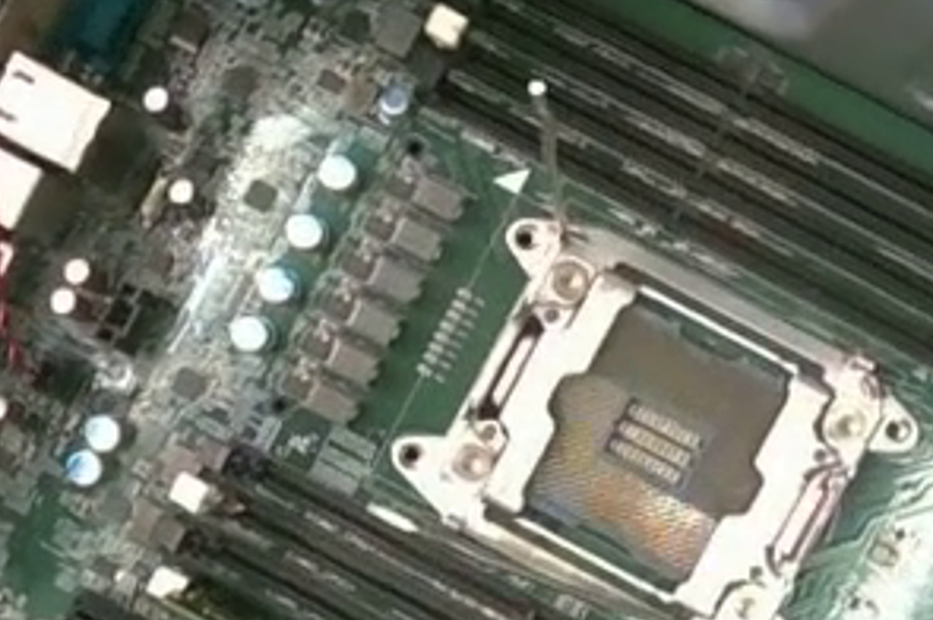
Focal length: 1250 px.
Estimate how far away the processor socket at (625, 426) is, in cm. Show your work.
True span ≈ 8.3 cm
Endpoints: (492, 358), (824, 528)
Apparent span = √((824 - 492)² + (528 - 358)²) = 373 px
Distance from the camera = focal length · true span / apparent span = 1250 · 8.3 / 373 = 27.8 cm
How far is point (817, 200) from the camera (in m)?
0.279
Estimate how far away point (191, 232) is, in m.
0.290
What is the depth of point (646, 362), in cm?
28.1
